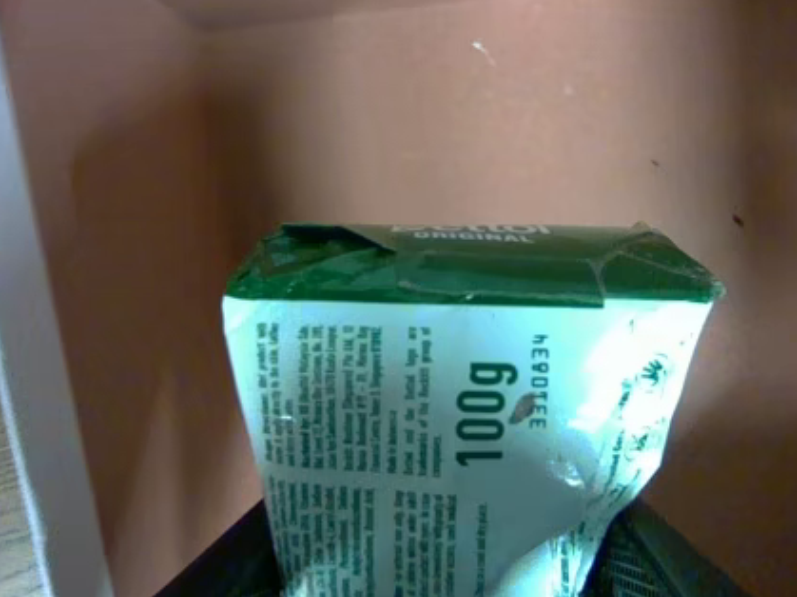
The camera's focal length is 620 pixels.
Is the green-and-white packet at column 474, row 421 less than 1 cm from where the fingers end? no
